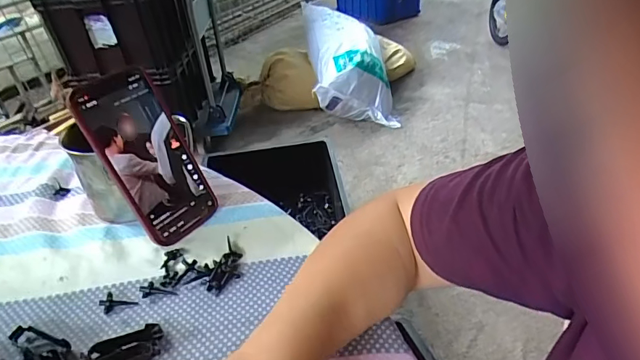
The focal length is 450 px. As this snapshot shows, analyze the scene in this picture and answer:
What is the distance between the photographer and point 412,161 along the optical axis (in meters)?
1.949

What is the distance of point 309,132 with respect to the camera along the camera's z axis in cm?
230.5

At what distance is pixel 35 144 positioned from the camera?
0.596 meters

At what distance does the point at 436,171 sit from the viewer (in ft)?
6.358

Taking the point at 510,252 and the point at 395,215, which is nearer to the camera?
the point at 510,252

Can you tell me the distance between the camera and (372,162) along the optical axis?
1952mm

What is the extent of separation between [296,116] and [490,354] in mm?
1548

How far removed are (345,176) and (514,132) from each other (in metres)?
0.873

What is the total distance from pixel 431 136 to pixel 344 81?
492mm

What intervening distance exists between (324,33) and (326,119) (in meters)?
0.434

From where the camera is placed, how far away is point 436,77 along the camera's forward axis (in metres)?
2.681

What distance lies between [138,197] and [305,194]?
44.76 inches

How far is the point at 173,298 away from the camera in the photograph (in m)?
0.378

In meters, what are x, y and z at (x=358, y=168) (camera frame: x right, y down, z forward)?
(0.162, -0.048, 1.897)

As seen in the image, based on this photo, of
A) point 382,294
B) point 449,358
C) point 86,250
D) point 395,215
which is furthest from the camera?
point 449,358

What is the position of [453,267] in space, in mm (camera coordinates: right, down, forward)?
(94, 62, 315)

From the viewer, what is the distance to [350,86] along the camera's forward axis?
207.2 cm

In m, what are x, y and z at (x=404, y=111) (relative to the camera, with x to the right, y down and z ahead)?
(0.433, -0.351, 2.282)

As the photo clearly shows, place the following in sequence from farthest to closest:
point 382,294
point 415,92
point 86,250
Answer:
1. point 415,92
2. point 86,250
3. point 382,294

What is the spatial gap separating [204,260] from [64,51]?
1.745 m

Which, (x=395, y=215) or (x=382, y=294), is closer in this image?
(x=382, y=294)

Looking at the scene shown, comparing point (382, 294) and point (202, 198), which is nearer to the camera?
point (382, 294)

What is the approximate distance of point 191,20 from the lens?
1.989m
